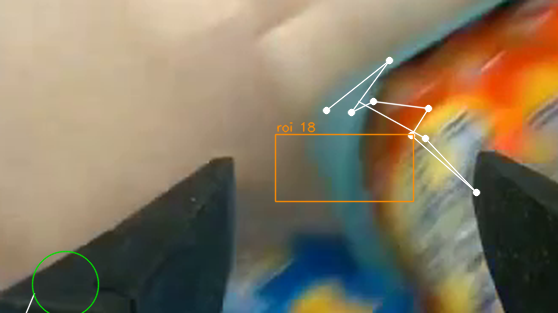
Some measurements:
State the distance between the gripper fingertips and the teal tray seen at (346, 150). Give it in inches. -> 5.3 in
